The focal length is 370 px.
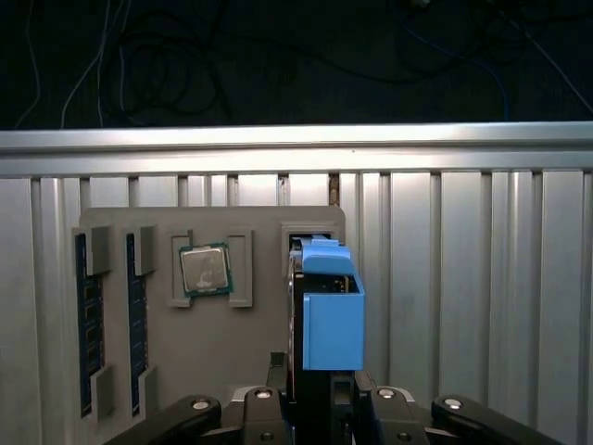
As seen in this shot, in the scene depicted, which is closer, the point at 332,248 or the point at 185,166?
the point at 332,248

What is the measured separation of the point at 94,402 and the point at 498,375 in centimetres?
31.4

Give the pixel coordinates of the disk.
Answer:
(325,320)

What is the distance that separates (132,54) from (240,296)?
1.113m

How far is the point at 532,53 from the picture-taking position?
1.072 m

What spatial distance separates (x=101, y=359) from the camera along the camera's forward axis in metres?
0.286

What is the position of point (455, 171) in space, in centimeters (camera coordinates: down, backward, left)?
(-4.4, -28.7, -12.5)

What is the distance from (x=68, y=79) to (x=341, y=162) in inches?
46.92

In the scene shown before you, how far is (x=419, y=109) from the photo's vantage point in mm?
1082

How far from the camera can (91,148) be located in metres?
0.290

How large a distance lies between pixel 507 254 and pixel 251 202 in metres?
0.207

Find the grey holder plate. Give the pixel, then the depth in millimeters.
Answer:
(231, 353), 289 millimeters

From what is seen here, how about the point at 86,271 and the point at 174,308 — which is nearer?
the point at 86,271

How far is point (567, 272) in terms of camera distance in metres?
0.288

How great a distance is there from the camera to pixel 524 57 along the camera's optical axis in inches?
42.23

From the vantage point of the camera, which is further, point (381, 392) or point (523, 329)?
point (523, 329)

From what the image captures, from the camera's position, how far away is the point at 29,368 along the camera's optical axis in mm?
298

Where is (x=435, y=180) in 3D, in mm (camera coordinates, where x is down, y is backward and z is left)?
(-37, -290, -111)

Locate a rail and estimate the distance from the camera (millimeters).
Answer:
(296, 138), 287 millimeters

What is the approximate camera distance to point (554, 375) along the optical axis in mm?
292

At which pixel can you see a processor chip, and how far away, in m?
(206,271), 0.273 m
